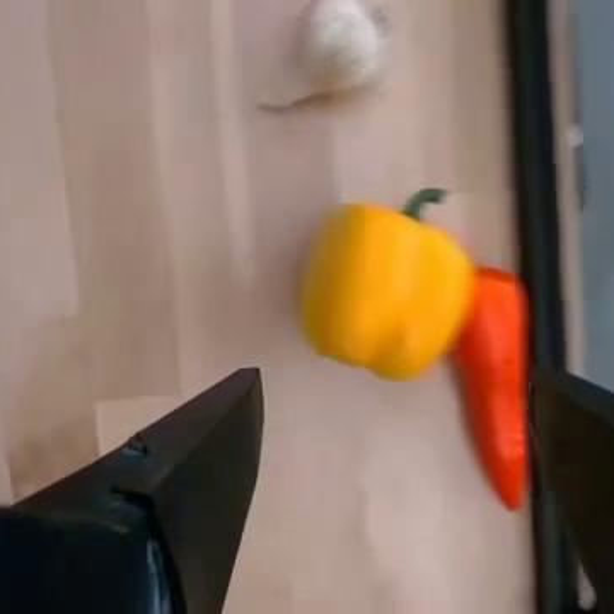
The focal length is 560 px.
Starting at the yellow pepper at x=389, y=282 and applying the offset to the red pepper at x=495, y=359 twice, on which side of the red pepper at x=495, y=359 do you land, right or left? right
Would denying that the red pepper at x=495, y=359 is to the left of the garlic at x=343, y=34 be a mistake? no
